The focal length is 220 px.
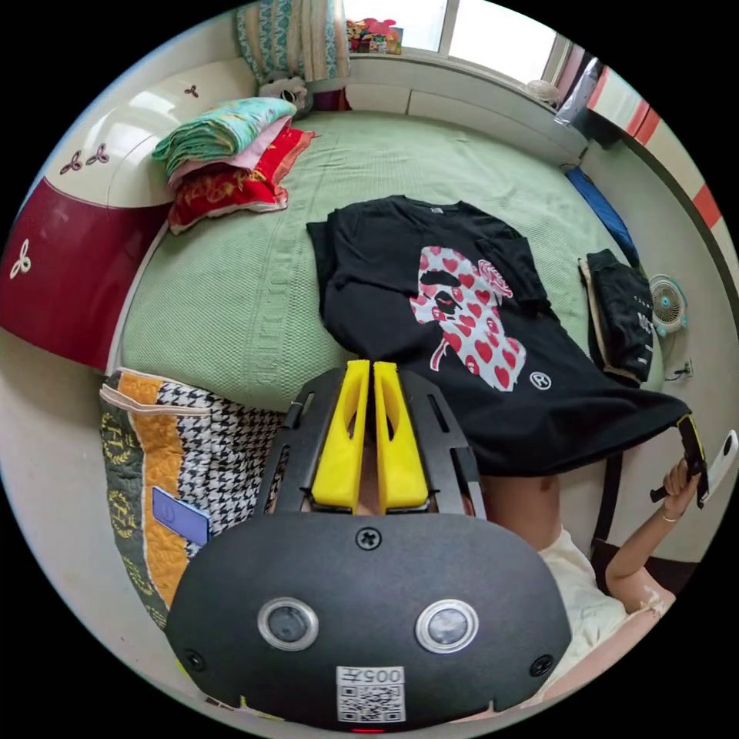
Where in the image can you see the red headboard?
(61, 277)

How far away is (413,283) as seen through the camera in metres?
0.362

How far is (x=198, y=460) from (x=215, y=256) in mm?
432

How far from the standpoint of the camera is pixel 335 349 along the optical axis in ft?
1.156

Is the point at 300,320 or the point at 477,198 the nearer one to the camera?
the point at 300,320

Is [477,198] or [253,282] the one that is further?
[477,198]

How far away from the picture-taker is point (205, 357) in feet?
1.059

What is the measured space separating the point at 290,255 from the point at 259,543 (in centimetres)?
45.5

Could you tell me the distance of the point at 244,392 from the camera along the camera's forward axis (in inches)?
13.26

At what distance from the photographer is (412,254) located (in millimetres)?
367

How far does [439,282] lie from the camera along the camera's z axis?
369mm

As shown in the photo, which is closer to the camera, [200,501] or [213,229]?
[200,501]

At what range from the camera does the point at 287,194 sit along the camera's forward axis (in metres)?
0.423

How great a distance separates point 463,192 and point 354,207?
0.337 m

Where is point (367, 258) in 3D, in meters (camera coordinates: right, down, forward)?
(-0.007, -0.210, 0.355)

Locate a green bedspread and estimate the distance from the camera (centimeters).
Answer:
(231, 292), 35.3 centimeters

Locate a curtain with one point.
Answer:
[292,38]

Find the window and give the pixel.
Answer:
[462, 23]

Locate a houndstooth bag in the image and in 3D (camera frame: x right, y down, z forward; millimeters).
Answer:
(223, 454), at (-287, 153, 346)

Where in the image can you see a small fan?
[668,302]

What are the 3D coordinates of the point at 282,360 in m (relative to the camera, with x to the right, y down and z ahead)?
(-0.148, -0.025, 0.339)

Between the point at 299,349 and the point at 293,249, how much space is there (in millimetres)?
218

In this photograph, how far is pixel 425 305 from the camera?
35.8 cm
